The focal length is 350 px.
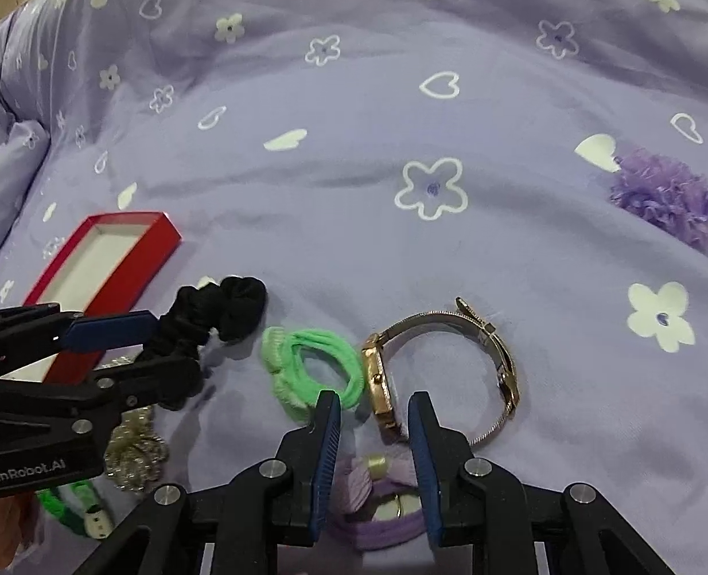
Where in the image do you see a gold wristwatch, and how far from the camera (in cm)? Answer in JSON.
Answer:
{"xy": [444, 370], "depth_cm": 13.9}

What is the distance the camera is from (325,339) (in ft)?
0.50

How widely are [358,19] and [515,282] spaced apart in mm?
342

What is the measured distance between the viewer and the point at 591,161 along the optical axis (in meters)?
0.20

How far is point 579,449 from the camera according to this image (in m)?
0.10

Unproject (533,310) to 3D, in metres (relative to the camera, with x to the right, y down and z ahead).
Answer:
(0.080, 0.009, 0.143)

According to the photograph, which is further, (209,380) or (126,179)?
(126,179)

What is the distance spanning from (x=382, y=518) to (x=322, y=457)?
0.05 meters

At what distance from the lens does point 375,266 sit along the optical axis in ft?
0.59

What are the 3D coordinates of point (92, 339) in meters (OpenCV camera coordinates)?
(-0.140, 0.025, 0.149)

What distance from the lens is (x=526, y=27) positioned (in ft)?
0.80

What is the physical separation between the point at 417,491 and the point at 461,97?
0.919 feet

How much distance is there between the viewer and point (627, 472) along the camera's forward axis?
91mm

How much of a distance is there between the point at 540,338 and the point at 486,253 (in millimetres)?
52

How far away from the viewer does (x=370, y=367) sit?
13.3 cm

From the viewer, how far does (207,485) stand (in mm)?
133

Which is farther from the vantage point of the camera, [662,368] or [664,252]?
[664,252]

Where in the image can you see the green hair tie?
(312, 370)

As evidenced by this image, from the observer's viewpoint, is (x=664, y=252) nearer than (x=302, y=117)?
Yes

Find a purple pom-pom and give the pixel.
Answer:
[668, 201]

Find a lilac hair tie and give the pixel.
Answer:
(381, 513)
